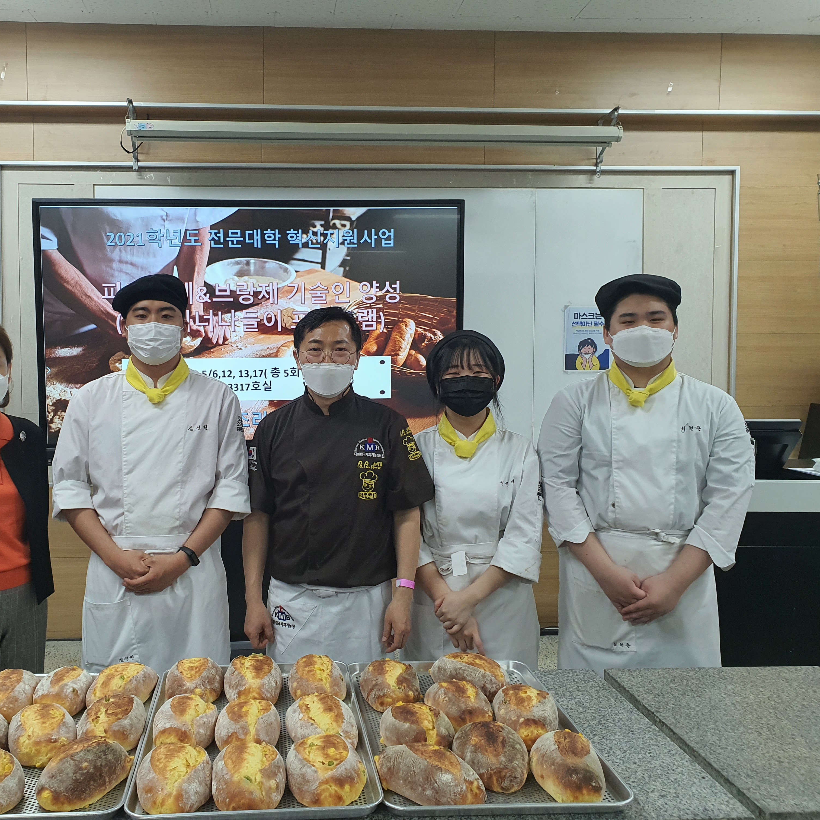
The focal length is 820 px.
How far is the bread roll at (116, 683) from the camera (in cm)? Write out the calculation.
Edges: (90, 686), (157, 681)
Actual size ~ 14.1 cm
Size in the image = sqrt((157 - 90)**2 + (686 - 681)**2) = 67 px
Distance from the camera = focal length * actual size / size in the image = 820 * 14.1 / 67 = 172.6 cm
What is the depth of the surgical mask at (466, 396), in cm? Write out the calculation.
Edges: (438, 395), (495, 395)
Actual size ~ 14.3 cm
Size in the image = 495 - 438 = 57 px
Distance from the camera = focal length * actual size / size in the image = 820 * 14.3 / 57 = 205.7 cm
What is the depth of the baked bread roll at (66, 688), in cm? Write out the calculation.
Edges: (35, 687), (85, 704)
Actual size ~ 10.7 cm
Size in the image = sqrt((85 - 35)**2 + (704 - 687)**2) = 53 px
Distance from the camera = focal length * actual size / size in the image = 820 * 10.7 / 53 = 165.5 cm
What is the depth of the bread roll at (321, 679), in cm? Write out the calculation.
Edges: (288, 683), (345, 683)
Actual size ~ 12.1 cm
Size in the image = 345 - 288 = 57 px
Distance from the camera = focal length * actual size / size in the image = 820 * 12.1 / 57 = 174.1 cm
